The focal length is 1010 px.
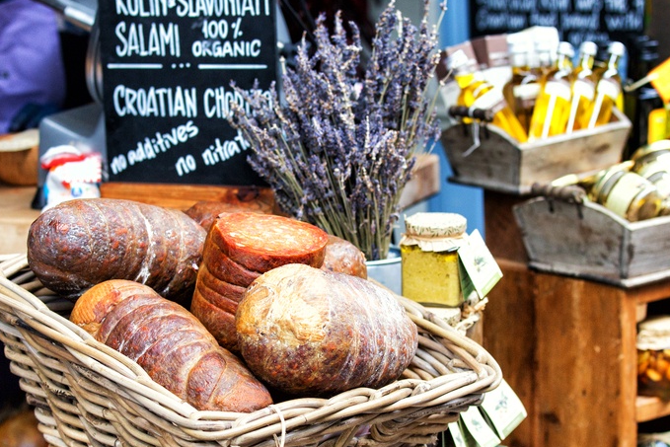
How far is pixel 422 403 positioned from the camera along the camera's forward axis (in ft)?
3.76

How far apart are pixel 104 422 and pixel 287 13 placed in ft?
4.15

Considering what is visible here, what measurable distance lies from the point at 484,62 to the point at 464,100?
151 millimetres

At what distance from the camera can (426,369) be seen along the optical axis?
1327 millimetres

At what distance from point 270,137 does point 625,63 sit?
200 centimetres

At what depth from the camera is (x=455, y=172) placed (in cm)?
217

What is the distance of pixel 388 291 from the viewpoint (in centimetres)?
127

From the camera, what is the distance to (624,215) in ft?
6.17

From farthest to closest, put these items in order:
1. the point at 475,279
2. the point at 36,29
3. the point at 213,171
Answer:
the point at 36,29
the point at 213,171
the point at 475,279

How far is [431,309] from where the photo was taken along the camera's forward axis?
59.1 inches

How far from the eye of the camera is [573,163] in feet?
6.68

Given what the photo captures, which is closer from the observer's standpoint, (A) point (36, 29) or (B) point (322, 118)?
(B) point (322, 118)

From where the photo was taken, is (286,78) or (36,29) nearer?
(286,78)

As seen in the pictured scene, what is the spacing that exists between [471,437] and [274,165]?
51 centimetres

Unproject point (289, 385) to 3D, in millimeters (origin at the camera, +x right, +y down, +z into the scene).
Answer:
(-51, 182, 1133)

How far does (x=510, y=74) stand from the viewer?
84.7 inches

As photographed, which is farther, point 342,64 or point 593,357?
point 593,357

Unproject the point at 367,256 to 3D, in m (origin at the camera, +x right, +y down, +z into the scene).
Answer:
(0.05, 0.05, 1.64)

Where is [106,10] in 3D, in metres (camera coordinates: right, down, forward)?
(-0.41, -0.38, 1.83)

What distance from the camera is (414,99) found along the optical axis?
63.9 inches

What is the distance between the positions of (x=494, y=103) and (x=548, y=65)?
0.42 feet

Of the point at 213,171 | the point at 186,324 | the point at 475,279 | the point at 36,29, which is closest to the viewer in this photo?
the point at 186,324

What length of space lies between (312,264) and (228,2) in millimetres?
643
